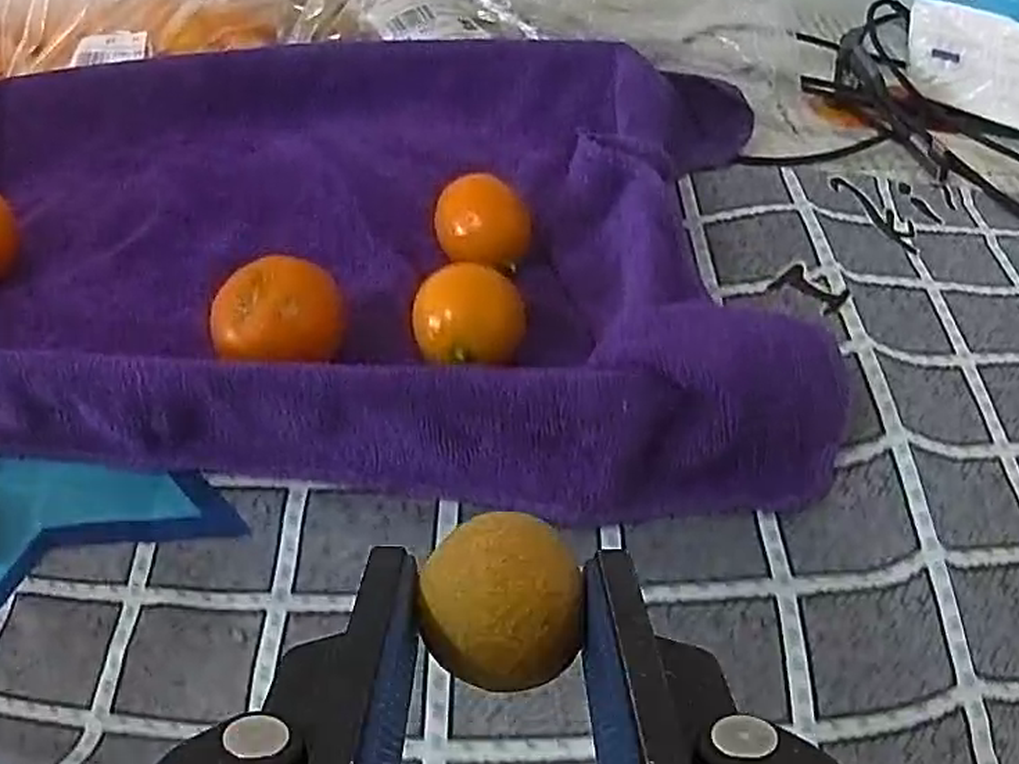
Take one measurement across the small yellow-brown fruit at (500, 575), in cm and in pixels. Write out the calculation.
Physical span ~ 2.4 cm
Endpoints: (500, 512), (500, 691)
Span in the image = 691 - 512 = 179 px
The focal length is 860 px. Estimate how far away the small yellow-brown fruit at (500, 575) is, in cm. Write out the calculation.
Distance from the camera = focal length * physical span / span in the image = 860 * 2.4 / 179 = 11.5 cm
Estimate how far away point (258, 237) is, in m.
0.312
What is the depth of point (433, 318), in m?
0.243
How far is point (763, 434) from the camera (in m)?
0.211
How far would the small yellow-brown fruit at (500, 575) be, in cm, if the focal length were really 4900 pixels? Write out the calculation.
Distance from the camera = focal length * physical span / span in the image = 4900 * 2.4 / 179 = 65.7 cm
